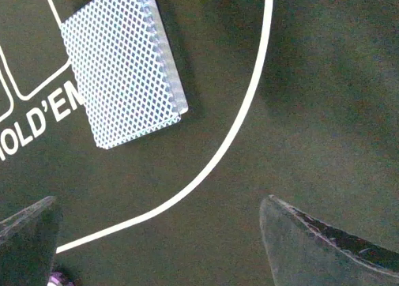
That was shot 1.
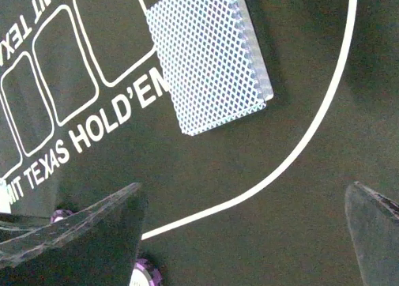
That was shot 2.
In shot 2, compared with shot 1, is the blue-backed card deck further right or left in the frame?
Right.
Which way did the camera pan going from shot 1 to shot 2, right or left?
Left.
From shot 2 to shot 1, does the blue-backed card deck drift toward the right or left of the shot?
Left.
